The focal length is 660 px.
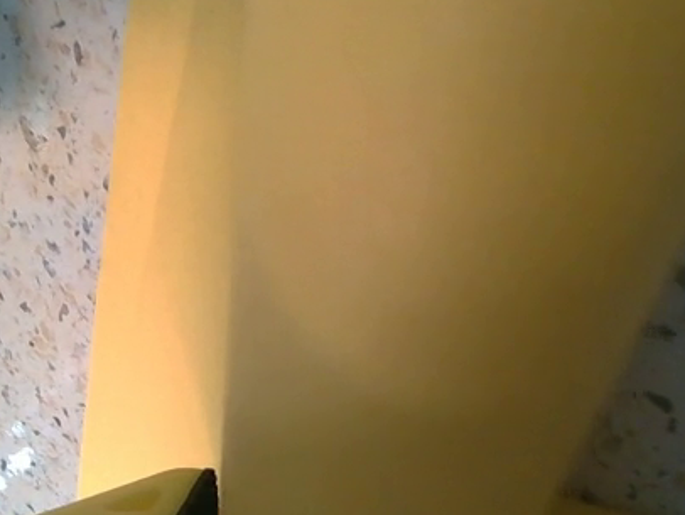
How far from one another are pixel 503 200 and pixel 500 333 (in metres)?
0.01

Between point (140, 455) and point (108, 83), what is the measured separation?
6.8cm

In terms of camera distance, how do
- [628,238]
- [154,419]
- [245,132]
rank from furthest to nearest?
[154,419] → [245,132] → [628,238]

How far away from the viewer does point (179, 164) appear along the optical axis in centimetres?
9.9

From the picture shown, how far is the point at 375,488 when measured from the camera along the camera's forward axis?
8.6 centimetres

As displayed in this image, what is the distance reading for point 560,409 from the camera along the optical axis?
0.08 meters

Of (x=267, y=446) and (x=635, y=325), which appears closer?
(x=635, y=325)

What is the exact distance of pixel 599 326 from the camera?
0.07 m

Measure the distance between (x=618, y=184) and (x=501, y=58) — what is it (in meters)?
0.02

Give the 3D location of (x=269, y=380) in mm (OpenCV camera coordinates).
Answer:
(-11, 18, 95)

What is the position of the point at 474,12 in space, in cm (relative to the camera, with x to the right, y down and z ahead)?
(1.4, -2.6, 7.0)

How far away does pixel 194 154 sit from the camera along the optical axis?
97 mm

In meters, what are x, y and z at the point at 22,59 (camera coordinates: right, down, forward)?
(-0.057, -0.035, 0.115)

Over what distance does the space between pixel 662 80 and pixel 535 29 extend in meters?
0.01

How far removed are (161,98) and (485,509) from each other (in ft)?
0.24

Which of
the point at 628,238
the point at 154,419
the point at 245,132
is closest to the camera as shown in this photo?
the point at 628,238

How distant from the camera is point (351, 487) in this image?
0.09 meters

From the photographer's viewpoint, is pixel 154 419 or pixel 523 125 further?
pixel 154 419

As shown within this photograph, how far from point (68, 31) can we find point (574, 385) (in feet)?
0.31

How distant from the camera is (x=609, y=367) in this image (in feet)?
0.25

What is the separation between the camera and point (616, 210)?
0.07m

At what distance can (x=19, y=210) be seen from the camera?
0.13 meters

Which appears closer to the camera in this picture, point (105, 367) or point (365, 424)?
point (365, 424)
